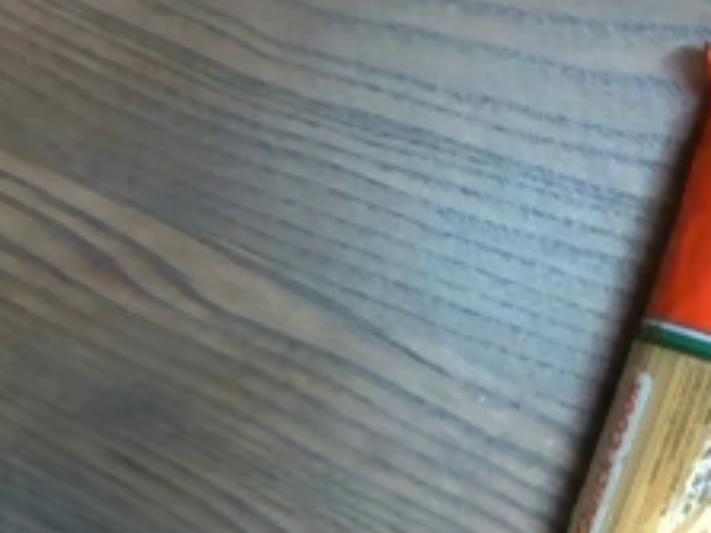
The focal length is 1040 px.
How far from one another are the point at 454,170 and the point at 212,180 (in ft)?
0.194

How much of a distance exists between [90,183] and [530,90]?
110mm

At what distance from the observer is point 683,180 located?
0.868 feet

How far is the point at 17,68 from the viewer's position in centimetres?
24.6

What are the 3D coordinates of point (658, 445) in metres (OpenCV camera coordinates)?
(0.066, 0.040, 0.239)

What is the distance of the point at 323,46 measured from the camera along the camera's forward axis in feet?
0.833

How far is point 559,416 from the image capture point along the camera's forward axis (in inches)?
10.32

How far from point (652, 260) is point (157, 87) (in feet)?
0.420

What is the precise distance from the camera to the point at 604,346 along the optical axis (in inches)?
10.35

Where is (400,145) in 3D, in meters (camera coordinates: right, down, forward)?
(0.010, -0.029, 0.256)

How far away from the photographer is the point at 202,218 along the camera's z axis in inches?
9.90

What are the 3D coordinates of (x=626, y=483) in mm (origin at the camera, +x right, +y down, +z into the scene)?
(60, 49, 241)

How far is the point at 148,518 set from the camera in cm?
25.1

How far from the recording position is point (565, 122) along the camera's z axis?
261 millimetres

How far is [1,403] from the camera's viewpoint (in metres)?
0.247

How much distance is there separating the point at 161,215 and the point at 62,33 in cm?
5.0

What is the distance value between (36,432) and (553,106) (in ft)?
0.491

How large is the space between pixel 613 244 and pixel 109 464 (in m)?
0.135
